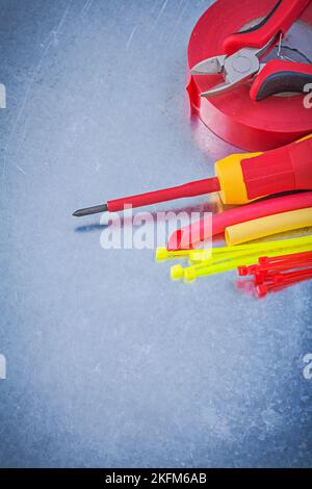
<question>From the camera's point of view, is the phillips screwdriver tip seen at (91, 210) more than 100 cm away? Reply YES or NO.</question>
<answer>NO.</answer>
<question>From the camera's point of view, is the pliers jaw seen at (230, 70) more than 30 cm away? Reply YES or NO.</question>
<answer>YES.</answer>
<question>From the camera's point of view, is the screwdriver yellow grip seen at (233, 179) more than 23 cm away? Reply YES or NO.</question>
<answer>YES.</answer>
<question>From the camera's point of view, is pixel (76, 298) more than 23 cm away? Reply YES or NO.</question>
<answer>YES.</answer>
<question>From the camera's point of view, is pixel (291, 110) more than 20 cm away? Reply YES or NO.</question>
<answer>YES.</answer>
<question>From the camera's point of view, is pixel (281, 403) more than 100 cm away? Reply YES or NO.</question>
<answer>NO.</answer>
